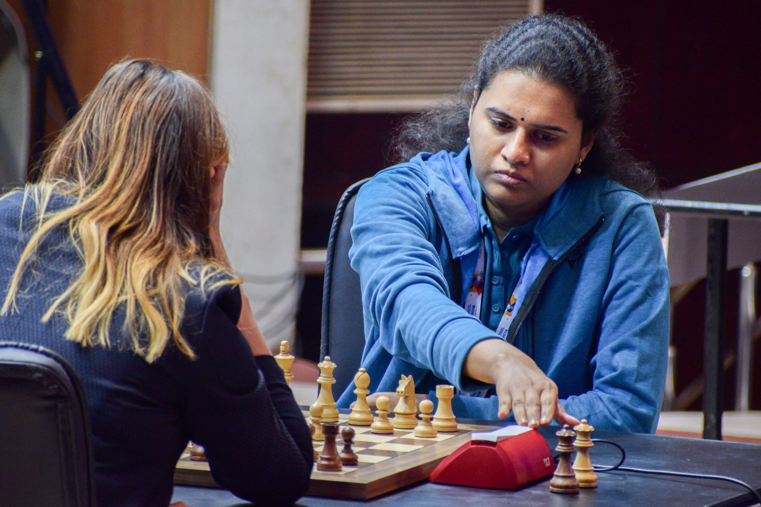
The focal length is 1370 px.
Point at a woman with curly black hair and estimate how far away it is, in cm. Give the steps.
Location: (518, 243)
Endpoints: (515, 23), (524, 422)
Size in the image = sqrt((524 - 515)^2 + (422 - 23)^2) = 399 px
Actual size: about 56.1 cm
Distance from the camera = focal length * actual size / size in the image = 1370 * 56.1 / 399 = 192.6 cm
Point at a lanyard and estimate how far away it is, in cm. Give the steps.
Location: (475, 305)
Endpoints: (483, 240), (485, 396)
Size in the image = sqrt((485 - 483)^2 + (396 - 240)^2) = 156 px
Actual size: about 22.1 cm
Distance from the camera = focal length * actual size / size in the image = 1370 * 22.1 / 156 = 194.1 cm
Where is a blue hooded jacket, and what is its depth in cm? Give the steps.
Location: (557, 295)
Endpoints: (352, 247), (666, 334)
Size in the image = sqrt((666 - 352)^2 + (334 - 247)^2) = 326 px
Actual size: about 45.7 cm
Distance from the camera = focal length * actual size / size in the image = 1370 * 45.7 / 326 = 192.1 cm
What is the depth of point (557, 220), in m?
1.96
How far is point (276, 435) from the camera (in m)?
1.36
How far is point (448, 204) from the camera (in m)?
1.99
